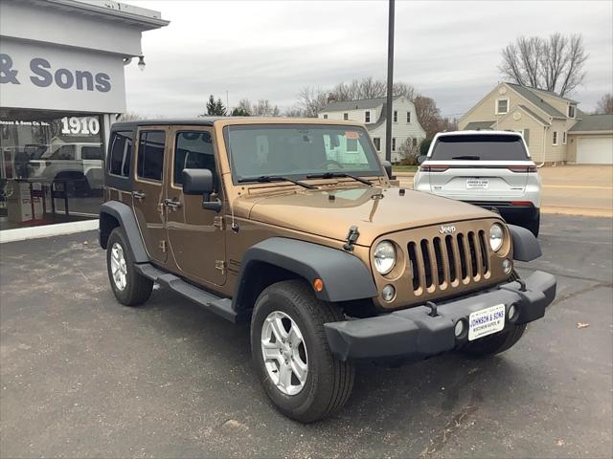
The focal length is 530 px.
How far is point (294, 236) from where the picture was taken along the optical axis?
3213mm

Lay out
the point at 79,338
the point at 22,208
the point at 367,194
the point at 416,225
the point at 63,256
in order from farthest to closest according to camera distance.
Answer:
the point at 22,208, the point at 63,256, the point at 79,338, the point at 367,194, the point at 416,225

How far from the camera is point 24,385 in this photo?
3.79 meters

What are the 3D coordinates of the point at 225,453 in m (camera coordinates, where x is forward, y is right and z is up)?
(2.92, -0.45, -1.25)

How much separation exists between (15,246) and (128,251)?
523cm

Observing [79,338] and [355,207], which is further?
[79,338]

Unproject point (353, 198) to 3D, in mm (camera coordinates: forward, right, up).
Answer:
(3744, 338, 222)

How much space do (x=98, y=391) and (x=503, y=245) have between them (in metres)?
2.96

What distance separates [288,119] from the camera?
14.5 ft

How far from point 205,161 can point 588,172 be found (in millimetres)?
33924

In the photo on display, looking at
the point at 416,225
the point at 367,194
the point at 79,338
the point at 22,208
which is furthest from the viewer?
the point at 22,208

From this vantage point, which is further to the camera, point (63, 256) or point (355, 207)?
point (63, 256)

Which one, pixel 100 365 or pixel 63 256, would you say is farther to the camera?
pixel 63 256

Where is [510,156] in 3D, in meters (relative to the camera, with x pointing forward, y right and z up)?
(8.49, 3.30, 1.18)

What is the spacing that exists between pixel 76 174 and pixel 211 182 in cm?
857

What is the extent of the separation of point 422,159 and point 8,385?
7114 millimetres

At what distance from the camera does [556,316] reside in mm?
5113

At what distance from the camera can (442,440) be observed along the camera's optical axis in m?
3.02

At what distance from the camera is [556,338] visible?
15.0 ft

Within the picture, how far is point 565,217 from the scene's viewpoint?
39.8 feet

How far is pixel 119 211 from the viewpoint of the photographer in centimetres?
538

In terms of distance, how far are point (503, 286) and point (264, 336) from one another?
1546 mm

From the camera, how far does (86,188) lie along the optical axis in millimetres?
11180
